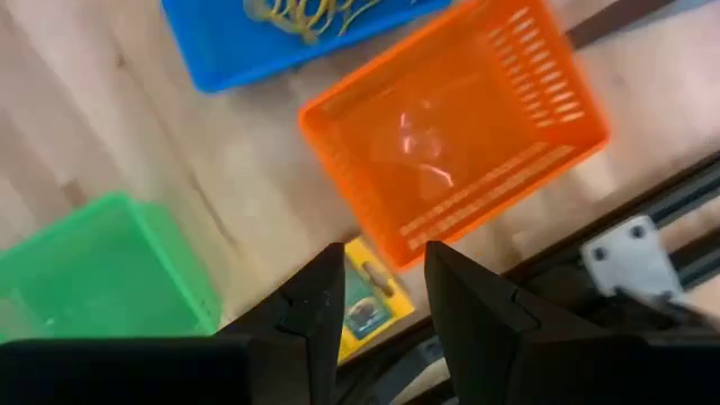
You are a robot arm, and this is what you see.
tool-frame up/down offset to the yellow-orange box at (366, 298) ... 10.6 centimetres down
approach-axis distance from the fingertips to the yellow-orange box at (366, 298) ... 13.1 centimetres
